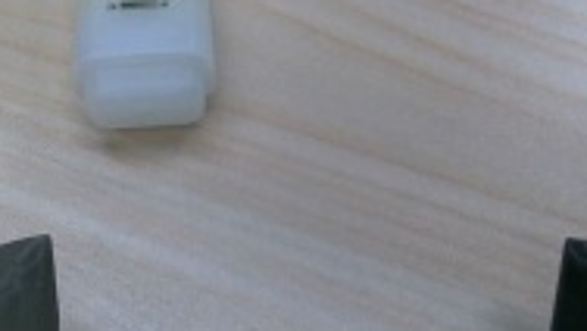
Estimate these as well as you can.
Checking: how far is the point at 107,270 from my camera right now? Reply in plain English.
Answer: Looking through the camera, the point at 107,270 is about 11.0 centimeters away.
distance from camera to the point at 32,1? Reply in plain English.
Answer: The depth of the point at 32,1 is 14.5 centimeters.
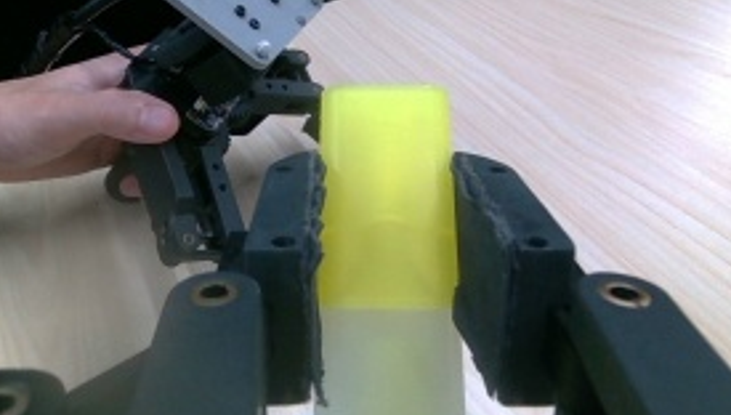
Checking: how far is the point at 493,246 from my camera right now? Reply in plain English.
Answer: Looking through the camera, the point at 493,246 is about 7.9 centimeters away.
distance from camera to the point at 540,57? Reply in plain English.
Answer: The depth of the point at 540,57 is 40.6 centimeters.
